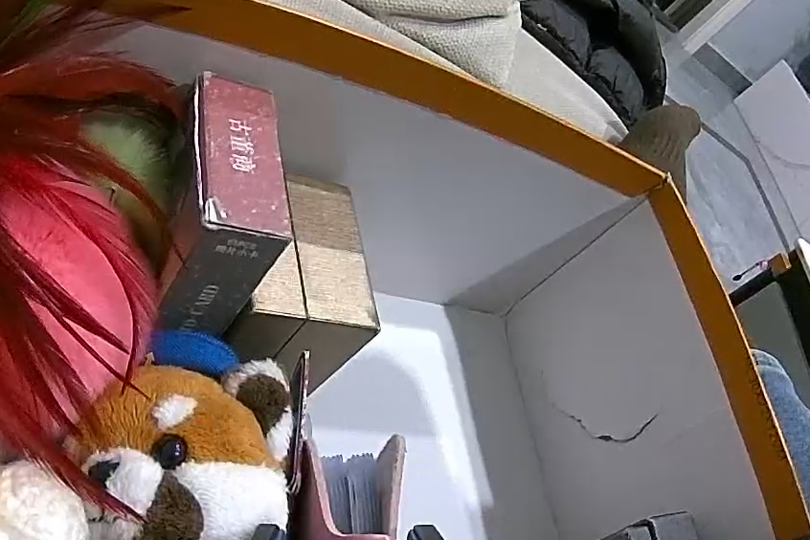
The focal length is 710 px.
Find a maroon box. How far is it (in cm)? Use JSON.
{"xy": [236, 216], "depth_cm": 16.6}
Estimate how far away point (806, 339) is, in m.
0.731
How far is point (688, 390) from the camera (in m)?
0.250
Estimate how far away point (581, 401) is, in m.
0.295
